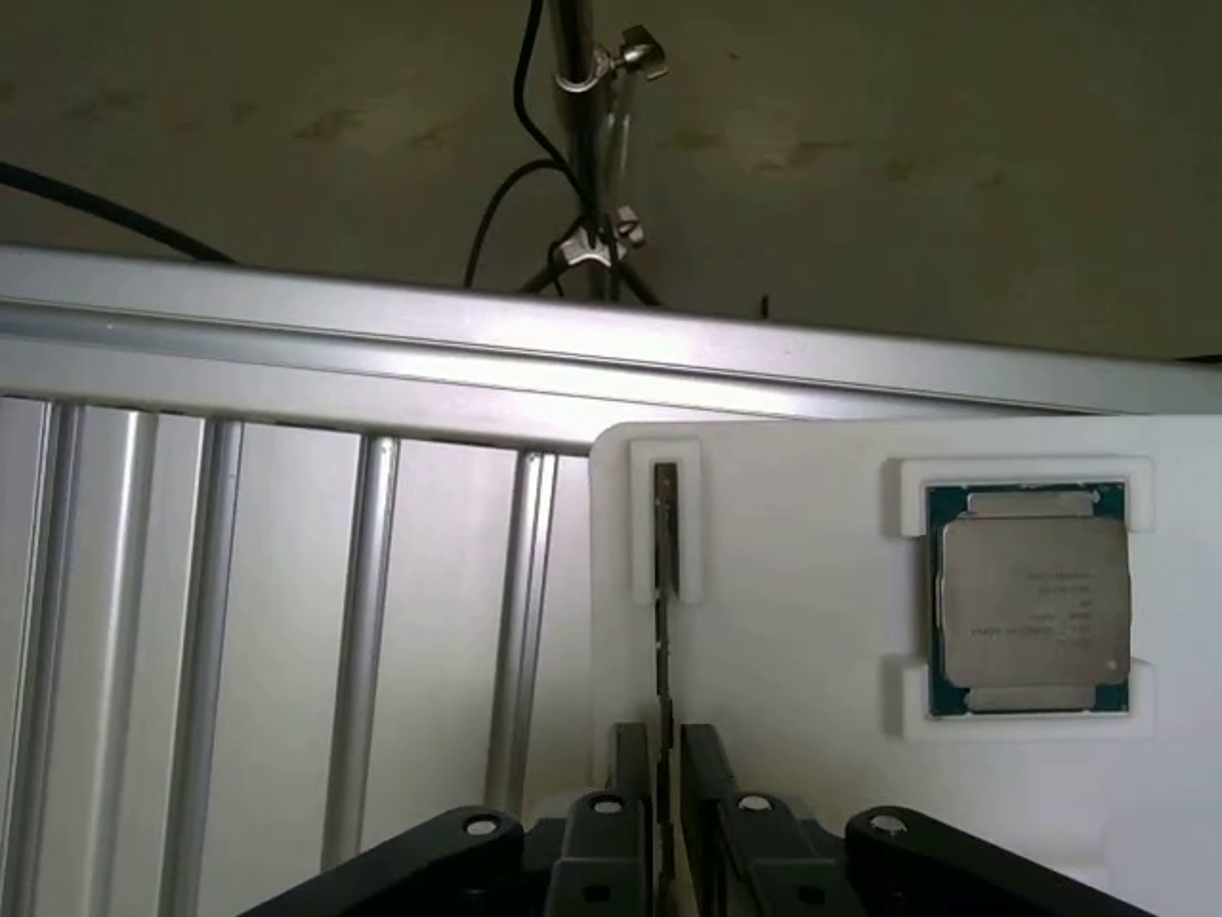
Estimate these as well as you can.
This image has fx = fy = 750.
will need to grip the square silver processor chip, how wide is it
Round it.

Approximately 4 centimetres.

What's the range from the camera to the square silver processor chip? Round it.

Approximately 17 centimetres.

